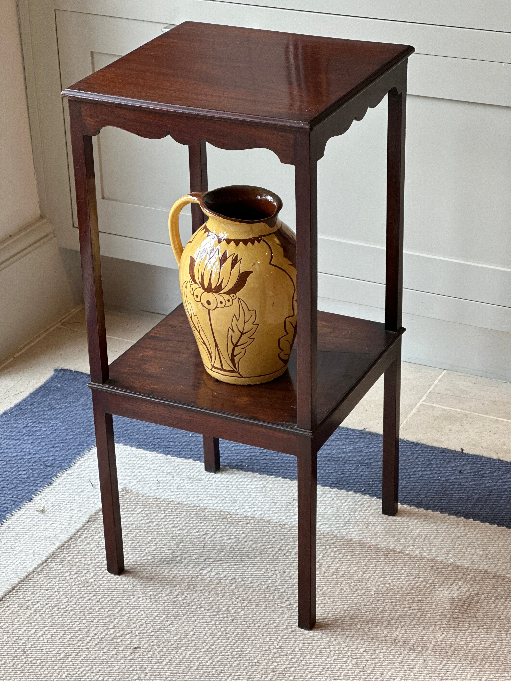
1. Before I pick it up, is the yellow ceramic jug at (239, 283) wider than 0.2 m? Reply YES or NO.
NO
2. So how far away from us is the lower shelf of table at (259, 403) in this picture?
The depth is 1.99 m.
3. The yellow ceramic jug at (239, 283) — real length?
Roughly 0.29 m.
